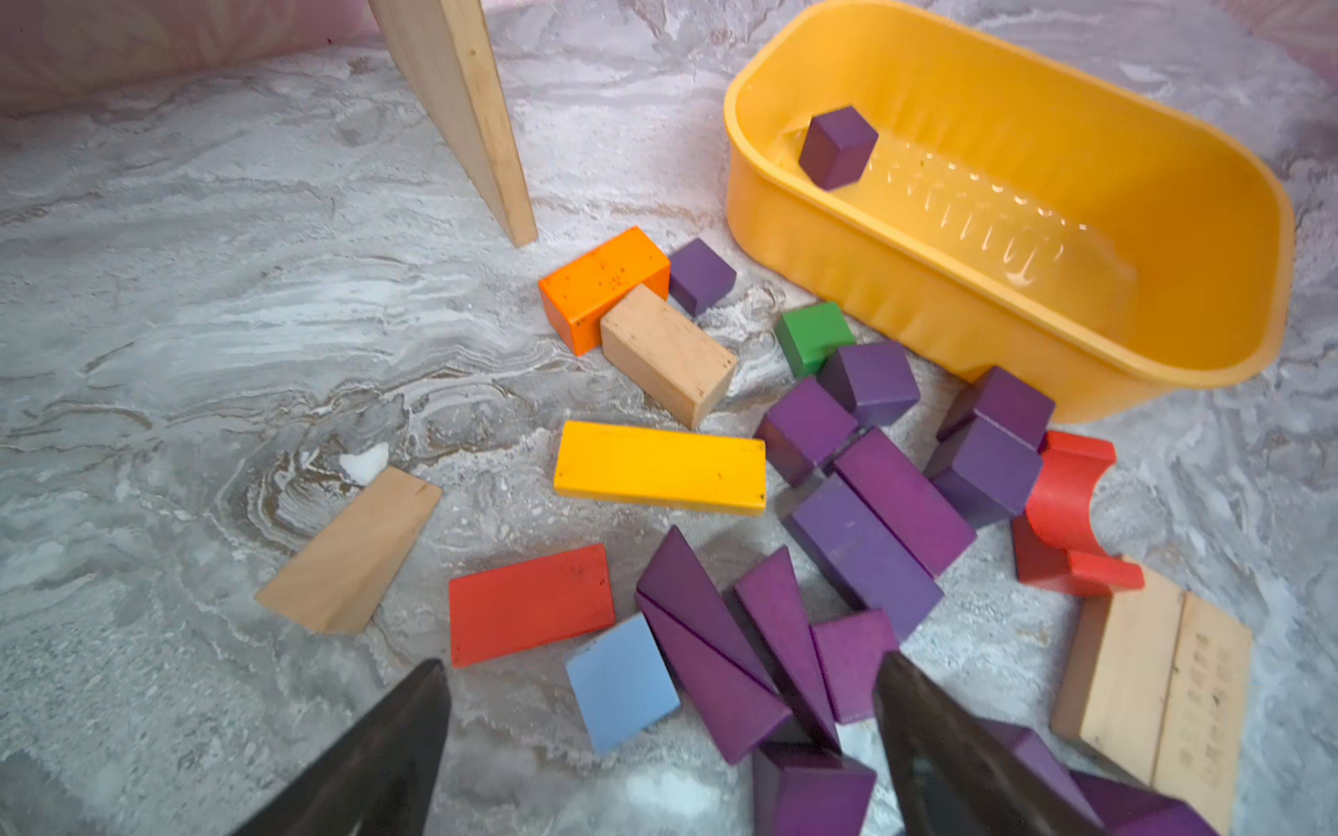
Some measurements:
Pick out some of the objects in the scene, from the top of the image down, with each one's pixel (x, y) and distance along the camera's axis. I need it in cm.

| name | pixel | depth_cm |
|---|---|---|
| purple block | [837, 148] | 26.6 |
| yellow plastic bin | [1104, 246] | 27.7 |
| purple block | [700, 278] | 24.5 |
| orange block | [575, 297] | 21.9 |
| green cube | [807, 337] | 23.3 |
| natural wooden block | [677, 364] | 20.6 |
| purple block | [875, 382] | 20.8 |
| purple block | [998, 396] | 20.7 |
| purple block | [807, 426] | 19.8 |
| yellow rectangular block | [686, 471] | 20.2 |
| purple block | [988, 475] | 19.1 |
| purple block | [921, 518] | 19.9 |
| purple block | [867, 566] | 19.0 |
| natural wooden block | [335, 584] | 17.3 |
| purple block | [769, 593] | 17.0 |
| orange block | [528, 605] | 17.7 |
| purple block | [851, 649] | 16.3 |
| blue block | [621, 681] | 15.6 |
| wooden board | [1198, 751] | 16.8 |
| purple block | [799, 790] | 14.1 |

